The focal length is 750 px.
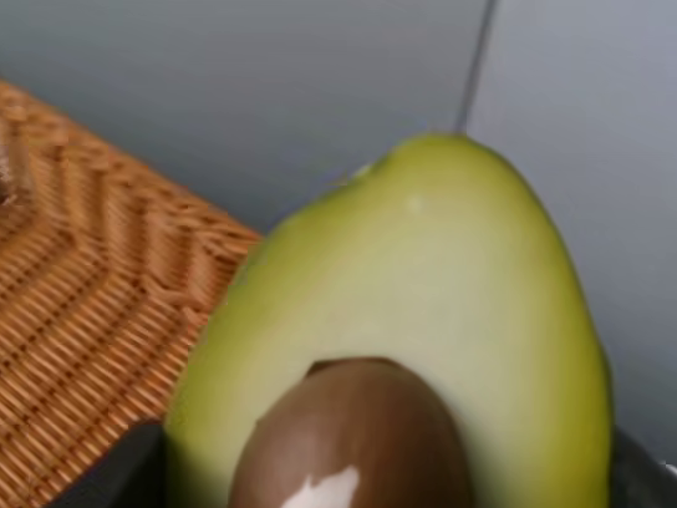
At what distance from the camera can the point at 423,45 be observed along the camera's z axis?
0.39m

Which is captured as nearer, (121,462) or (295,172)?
(121,462)

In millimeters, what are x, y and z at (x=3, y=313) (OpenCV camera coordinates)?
(-168, 30, 381)

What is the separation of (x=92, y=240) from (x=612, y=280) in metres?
0.30

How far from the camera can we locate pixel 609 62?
0.34 meters

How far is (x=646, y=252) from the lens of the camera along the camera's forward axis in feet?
1.38

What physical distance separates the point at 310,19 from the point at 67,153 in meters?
0.15

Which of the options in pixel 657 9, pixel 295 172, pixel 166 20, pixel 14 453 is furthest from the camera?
pixel 295 172

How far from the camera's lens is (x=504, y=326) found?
0.333 feet

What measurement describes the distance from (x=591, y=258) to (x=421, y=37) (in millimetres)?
168

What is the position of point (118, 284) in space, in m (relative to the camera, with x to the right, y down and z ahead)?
(-0.114, 0.016, 0.393)

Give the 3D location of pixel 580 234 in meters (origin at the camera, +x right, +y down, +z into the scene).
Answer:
(0.141, -0.011, 0.438)

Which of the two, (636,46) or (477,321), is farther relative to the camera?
(636,46)

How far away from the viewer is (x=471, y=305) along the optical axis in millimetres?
102

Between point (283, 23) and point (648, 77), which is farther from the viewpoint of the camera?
point (283, 23)

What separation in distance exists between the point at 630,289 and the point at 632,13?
188 millimetres

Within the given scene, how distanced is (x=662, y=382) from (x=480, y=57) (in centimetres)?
26.6

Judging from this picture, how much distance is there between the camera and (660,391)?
0.51 metres

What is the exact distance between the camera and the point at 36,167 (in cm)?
39.4

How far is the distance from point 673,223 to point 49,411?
327mm

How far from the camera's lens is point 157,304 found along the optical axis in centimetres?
38.6

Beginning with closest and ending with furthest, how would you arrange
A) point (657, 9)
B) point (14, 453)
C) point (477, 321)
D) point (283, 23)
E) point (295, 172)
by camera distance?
point (477, 321)
point (657, 9)
point (14, 453)
point (283, 23)
point (295, 172)

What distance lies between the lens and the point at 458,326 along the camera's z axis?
102 millimetres
